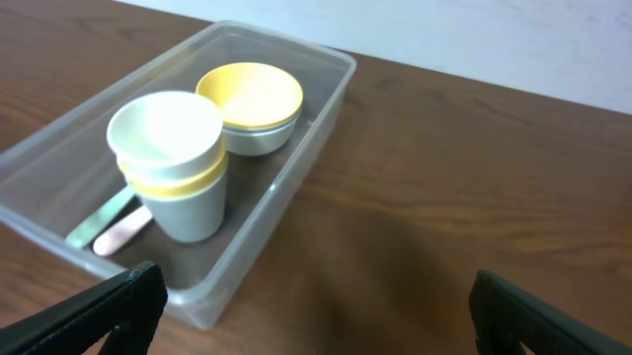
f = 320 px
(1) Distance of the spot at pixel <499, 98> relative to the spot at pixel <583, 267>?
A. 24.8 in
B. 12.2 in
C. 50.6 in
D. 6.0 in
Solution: B
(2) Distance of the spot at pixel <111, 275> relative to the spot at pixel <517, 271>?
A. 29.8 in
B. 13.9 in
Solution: B
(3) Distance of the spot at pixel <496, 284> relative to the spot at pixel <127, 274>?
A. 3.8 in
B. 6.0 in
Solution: A
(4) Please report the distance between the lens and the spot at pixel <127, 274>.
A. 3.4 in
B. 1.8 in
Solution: A
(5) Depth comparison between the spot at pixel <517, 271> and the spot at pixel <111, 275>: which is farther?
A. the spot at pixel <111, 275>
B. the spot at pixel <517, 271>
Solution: B
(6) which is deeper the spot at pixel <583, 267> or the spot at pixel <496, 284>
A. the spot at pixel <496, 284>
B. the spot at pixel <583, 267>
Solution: B
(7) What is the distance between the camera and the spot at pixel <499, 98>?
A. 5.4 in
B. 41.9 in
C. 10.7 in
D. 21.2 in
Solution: D
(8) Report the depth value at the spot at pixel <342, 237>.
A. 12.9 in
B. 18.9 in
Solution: A
